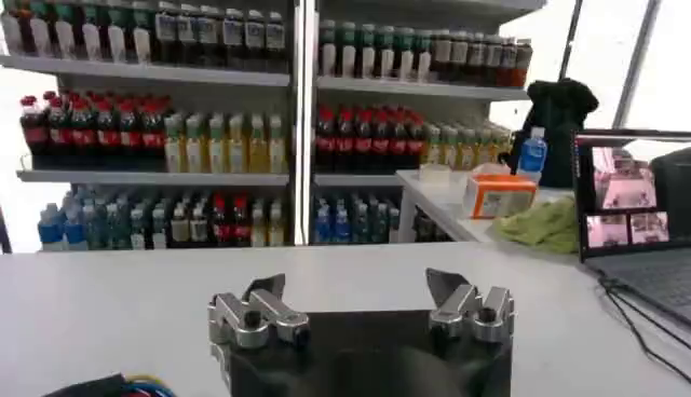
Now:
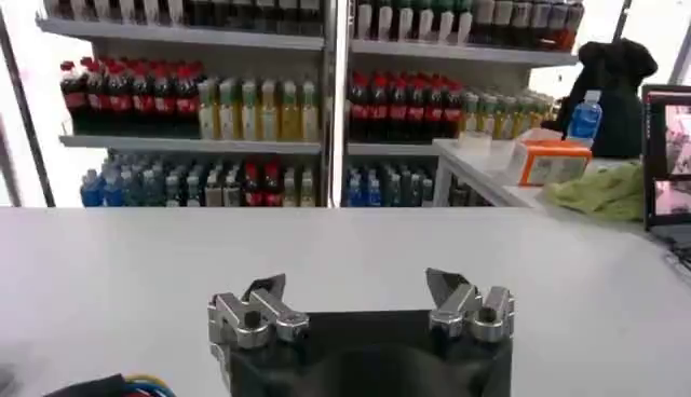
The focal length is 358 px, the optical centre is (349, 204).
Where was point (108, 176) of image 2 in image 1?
[69, 210]
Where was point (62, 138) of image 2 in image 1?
[19, 173]
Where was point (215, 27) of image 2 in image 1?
[181, 64]
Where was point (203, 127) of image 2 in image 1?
[169, 161]
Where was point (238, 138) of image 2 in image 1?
[205, 171]
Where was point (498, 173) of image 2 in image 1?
[454, 205]
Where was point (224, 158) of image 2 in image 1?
[191, 190]
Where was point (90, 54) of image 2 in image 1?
[54, 89]
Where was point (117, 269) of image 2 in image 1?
[60, 320]
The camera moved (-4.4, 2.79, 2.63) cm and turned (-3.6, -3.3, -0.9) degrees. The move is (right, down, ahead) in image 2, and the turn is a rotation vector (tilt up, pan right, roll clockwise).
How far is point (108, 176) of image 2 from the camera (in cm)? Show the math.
Match in image 1: (69, 210)
Lens distortion: small
Without the rotation = (69, 210) rotated by (3.6, 3.3, 0.9) degrees = (101, 184)
Disparity in y = 184 - 176 = 8 px, too small to triangulate
Depth by eye ~ 131.4 cm
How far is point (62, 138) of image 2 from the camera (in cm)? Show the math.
Match in image 1: (19, 173)
Lens distortion: small
Without the rotation = (19, 173) rotated by (3.6, 3.3, 0.9) degrees = (54, 147)
Disparity in y = 147 - 138 = 9 px, too small to triangulate
Depth by eye ~ 121.2 cm
